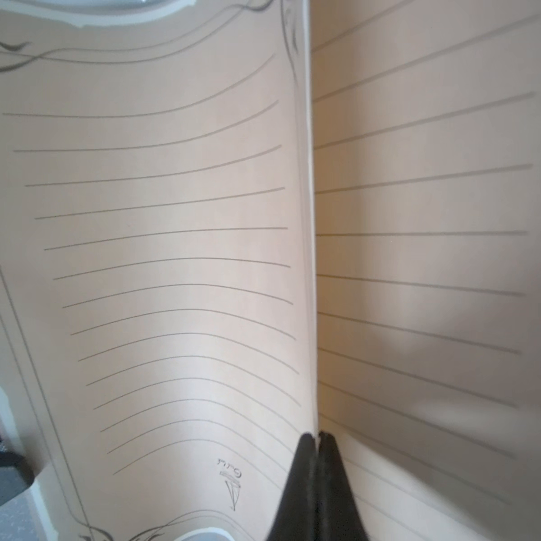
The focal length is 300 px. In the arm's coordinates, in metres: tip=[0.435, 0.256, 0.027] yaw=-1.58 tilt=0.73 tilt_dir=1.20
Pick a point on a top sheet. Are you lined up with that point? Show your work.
Top sheet: at (171, 258)
Spot straight below the gripper: (348, 416)
Error right in the picture: about -0.086 m
Error up in the picture: about 0.045 m
Picture right, in the arm's axes = (cos(yaw), sin(yaw)) = (cos(-1.58), sin(-1.58)) = (-0.009, -1.000)
Picture up, in the arm's axes = (-sin(yaw), cos(yaw)) = (1.000, -0.009)
Move = error right * picture right + error up * picture up = -0.086 * (-0.009, -1.000) + 0.045 * (1.000, -0.009) = (0.046, 0.086) m
New position = tip + move = (0.435, 0.256) + (0.046, 0.086) = (0.481, 0.342) m
Length of the move = sqrt(0.046^2 + 0.086^2) = 0.098 m
Lined up (within 0.02 m)? 0.098 >= 0.02, so no
